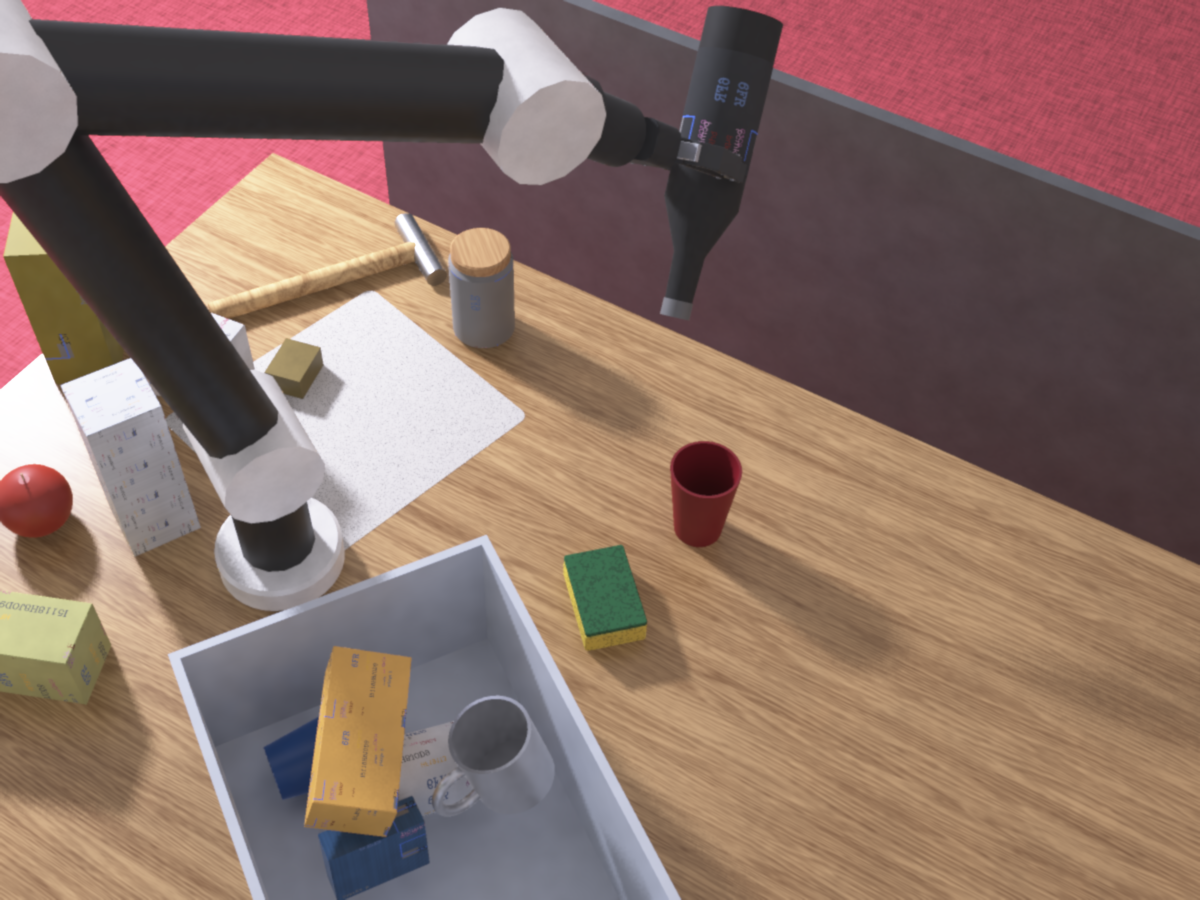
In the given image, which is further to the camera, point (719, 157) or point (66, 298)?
point (66, 298)

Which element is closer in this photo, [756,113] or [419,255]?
[756,113]

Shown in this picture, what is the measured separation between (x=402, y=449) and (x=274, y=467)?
1.002ft

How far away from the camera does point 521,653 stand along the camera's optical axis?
4.341ft

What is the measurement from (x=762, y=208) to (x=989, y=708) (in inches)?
28.90

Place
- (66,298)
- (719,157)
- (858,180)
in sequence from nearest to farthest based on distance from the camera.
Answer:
(719,157), (66,298), (858,180)

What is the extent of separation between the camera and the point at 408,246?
1.771 metres

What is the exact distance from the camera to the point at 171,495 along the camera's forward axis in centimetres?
146.9

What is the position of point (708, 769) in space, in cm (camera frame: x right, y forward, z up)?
(10.4, 137.4, -30.7)

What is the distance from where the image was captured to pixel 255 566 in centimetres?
145.7

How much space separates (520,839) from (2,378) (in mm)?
1636

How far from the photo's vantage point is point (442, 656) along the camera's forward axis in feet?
4.719

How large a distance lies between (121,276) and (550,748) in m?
0.582

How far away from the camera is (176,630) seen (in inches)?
57.14

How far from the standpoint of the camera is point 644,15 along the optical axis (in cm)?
326.4

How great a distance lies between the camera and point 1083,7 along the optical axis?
3.335m

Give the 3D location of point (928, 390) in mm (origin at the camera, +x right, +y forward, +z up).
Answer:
(441, 1920, 80)
